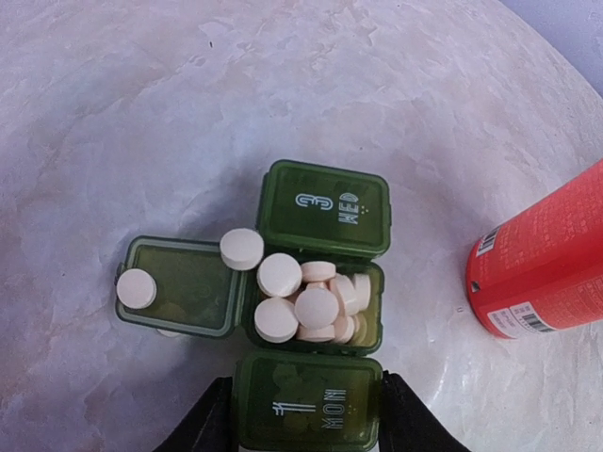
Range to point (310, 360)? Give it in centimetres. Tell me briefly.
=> Looking through the camera, point (310, 360) is about 8.5 centimetres away.
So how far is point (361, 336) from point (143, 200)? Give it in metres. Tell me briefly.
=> Taking depth into account, point (361, 336) and point (143, 200) are 0.091 metres apart.
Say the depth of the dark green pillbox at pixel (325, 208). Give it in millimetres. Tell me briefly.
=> The dark green pillbox at pixel (325, 208) lies at roughly 102 millimetres from the camera.
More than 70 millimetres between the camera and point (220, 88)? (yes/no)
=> Yes
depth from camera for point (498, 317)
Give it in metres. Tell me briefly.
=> Looking through the camera, point (498, 317) is about 0.116 metres away.
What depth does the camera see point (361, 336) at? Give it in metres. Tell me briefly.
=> The estimated depth of point (361, 336) from the camera is 0.093 metres.
